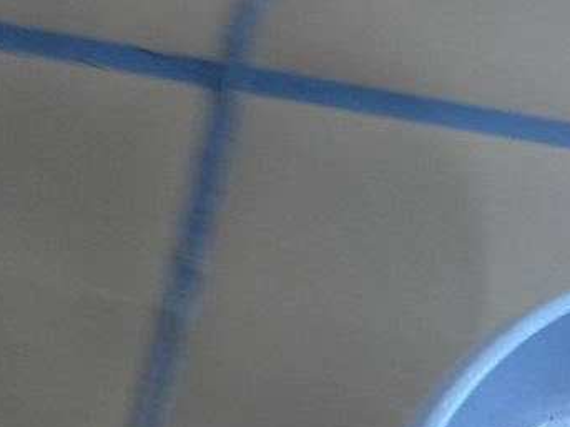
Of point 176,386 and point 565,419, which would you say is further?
point 176,386

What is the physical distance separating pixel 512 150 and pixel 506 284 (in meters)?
0.050

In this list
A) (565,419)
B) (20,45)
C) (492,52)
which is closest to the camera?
(565,419)

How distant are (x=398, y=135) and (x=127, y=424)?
13.9 cm

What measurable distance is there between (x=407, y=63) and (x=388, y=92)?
0.54 inches

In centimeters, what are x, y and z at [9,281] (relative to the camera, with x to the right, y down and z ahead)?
(-9.3, 2.3, 26.4)

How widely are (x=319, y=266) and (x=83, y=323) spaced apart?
0.275 ft

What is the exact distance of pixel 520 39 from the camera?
28.5 centimetres

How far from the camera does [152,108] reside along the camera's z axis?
10.60 inches

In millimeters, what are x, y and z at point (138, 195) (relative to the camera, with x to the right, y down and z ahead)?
(-51, -6, 269)

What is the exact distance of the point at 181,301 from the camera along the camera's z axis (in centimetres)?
26.9

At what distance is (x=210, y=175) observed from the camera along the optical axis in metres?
0.270

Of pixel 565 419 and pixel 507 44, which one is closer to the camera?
pixel 565 419

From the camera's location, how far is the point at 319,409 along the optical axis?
277 millimetres

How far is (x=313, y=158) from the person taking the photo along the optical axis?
27.7cm

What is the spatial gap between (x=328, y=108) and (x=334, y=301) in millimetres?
69

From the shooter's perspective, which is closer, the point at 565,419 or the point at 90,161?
the point at 565,419

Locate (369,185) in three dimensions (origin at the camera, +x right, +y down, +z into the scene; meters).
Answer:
(0.031, -0.010, 0.279)

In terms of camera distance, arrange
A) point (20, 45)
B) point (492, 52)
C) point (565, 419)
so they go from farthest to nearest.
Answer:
point (492, 52) → point (20, 45) → point (565, 419)

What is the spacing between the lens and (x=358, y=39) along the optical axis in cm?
27.8

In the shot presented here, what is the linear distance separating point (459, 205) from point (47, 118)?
0.490 ft

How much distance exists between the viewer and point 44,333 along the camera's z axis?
0.265 meters

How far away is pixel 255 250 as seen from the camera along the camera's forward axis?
0.900 feet
